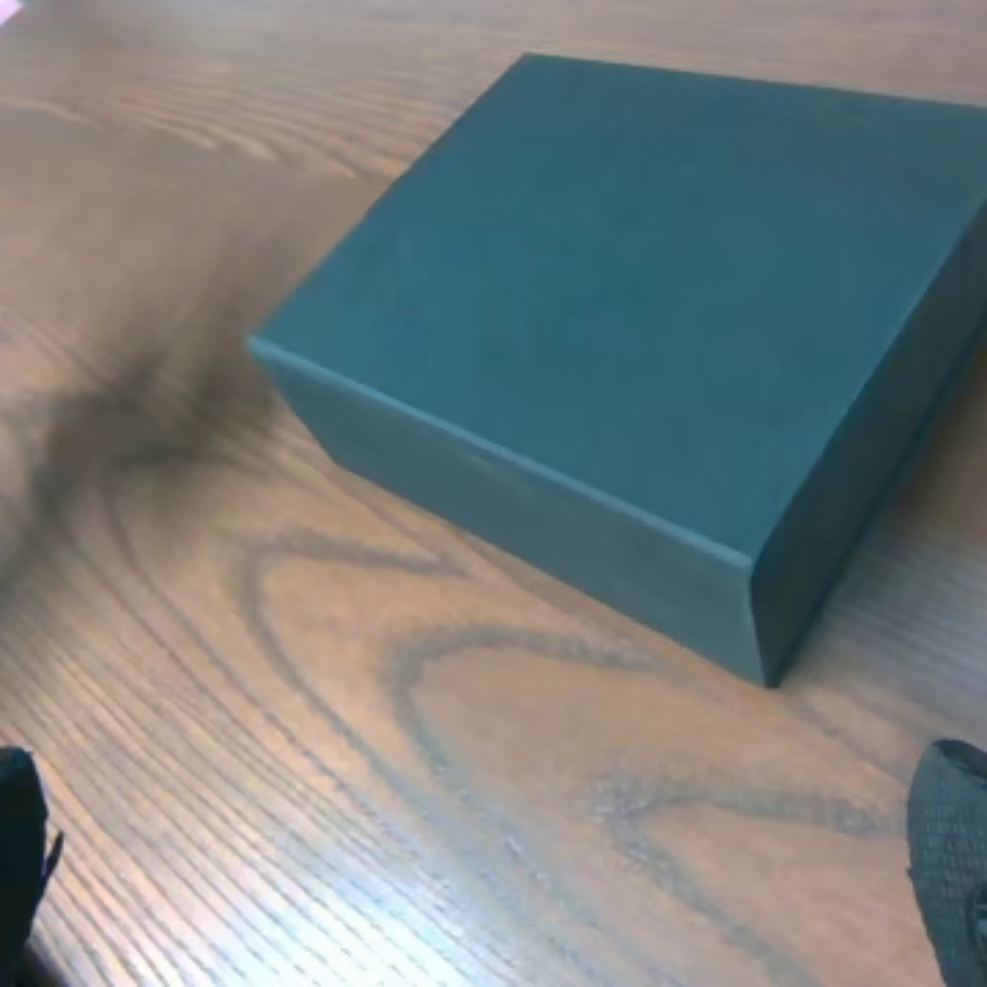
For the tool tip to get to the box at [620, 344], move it 4.5 cm to the right, 0.1 cm up and 18.7 cm forward.
